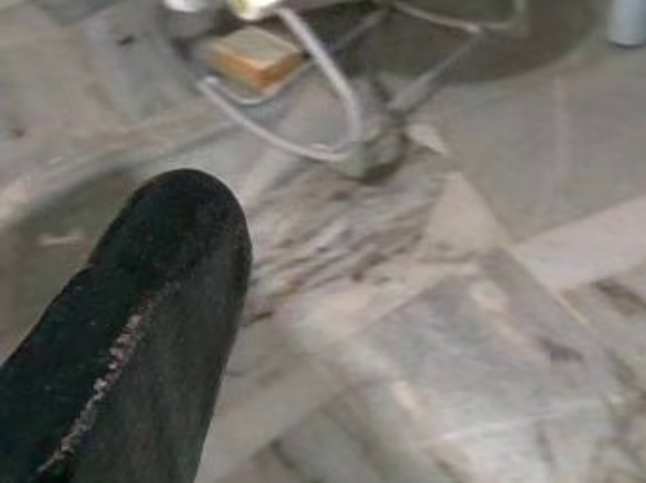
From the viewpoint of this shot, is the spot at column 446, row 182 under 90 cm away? No
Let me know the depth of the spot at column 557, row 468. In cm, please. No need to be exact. 90 cm
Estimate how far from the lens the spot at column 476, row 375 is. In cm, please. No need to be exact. 99 cm
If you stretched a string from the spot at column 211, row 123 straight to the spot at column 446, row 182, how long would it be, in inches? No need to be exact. 17 in
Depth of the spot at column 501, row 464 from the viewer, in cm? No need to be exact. 91 cm
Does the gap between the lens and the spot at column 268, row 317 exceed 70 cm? Yes
